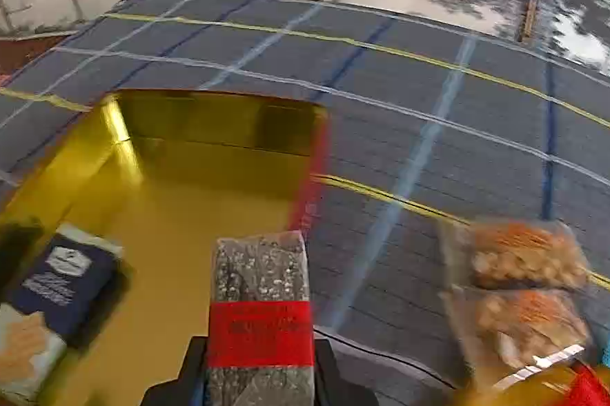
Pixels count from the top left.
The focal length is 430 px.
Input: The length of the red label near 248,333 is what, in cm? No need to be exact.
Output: 3 cm.
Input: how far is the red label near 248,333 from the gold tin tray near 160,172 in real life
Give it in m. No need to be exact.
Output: 0.22 m.
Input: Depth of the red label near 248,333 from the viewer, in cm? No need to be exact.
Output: 11 cm.
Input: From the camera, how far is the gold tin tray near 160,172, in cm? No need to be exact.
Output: 31 cm.
